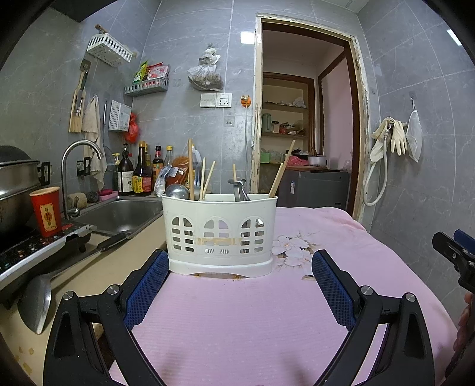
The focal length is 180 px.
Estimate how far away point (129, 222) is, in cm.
72.9
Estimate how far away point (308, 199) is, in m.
1.366
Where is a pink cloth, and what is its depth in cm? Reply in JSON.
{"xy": [237, 321], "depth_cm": 18.4}
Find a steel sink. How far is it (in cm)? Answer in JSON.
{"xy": [119, 212], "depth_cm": 70.3}
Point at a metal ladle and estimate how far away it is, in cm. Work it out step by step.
Position in the image: (177, 191)
Edges: (165, 189), (189, 192)
Size in the image = √((189 - 165)² + (192 - 189)²) = 24 px
True size ≈ 4.3 cm
Distance from the camera = focal length × true size / size in the image = 180 × 4.3 / 24 = 32.2 cm
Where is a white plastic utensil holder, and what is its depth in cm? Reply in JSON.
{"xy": [220, 235], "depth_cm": 26.2}
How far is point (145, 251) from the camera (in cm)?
32.1
